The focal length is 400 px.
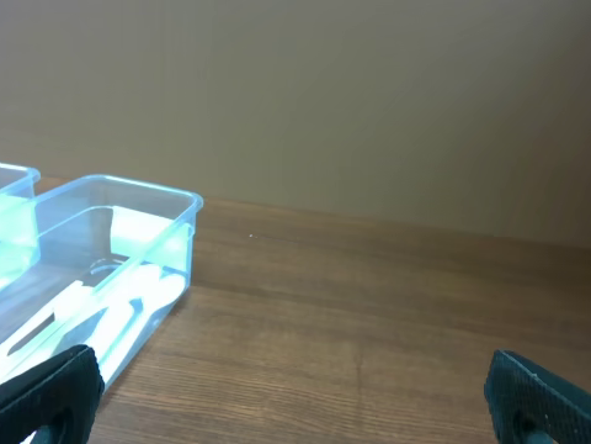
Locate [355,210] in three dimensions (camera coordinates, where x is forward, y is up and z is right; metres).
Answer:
(0.637, 0.019, 0.095)

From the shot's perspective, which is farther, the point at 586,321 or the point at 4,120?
the point at 4,120

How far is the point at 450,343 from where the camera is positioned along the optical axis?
1.296 ft

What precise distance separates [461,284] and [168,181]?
0.450 m

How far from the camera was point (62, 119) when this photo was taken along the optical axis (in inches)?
23.02

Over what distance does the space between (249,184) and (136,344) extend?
340 mm

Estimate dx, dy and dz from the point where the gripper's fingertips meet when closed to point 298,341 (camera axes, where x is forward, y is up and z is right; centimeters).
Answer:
(27.4, -7.5, 0.4)

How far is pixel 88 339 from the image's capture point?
0.803 feet

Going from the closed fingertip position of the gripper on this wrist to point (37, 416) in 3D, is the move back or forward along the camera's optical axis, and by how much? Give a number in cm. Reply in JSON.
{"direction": "back", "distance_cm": 2.3}

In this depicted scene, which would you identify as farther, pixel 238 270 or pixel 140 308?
pixel 238 270

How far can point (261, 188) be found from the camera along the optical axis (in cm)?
62.5

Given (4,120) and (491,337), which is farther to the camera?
(4,120)

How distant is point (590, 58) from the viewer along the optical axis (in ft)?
1.709

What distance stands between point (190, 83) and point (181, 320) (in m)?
0.339

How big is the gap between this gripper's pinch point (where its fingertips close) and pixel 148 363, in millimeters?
268

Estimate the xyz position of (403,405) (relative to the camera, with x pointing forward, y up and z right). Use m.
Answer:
(0.320, -0.147, 0.086)

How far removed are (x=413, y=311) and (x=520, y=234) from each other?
32.7cm

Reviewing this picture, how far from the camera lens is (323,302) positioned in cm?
42.8

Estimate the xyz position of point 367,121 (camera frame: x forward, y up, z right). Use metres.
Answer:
(0.570, 0.143, 0.103)

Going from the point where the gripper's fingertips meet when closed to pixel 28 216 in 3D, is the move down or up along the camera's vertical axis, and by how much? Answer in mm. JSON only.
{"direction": "up", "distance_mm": 39}

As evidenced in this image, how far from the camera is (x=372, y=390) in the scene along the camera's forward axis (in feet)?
1.078

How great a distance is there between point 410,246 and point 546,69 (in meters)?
0.295

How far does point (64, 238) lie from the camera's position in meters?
0.398

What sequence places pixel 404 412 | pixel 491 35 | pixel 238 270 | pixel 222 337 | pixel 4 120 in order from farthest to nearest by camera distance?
pixel 4 120
pixel 491 35
pixel 238 270
pixel 222 337
pixel 404 412

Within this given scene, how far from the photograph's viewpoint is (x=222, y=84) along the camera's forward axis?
0.553m

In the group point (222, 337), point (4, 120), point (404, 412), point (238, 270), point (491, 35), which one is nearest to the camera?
point (404, 412)

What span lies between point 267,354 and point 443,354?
6.61 inches
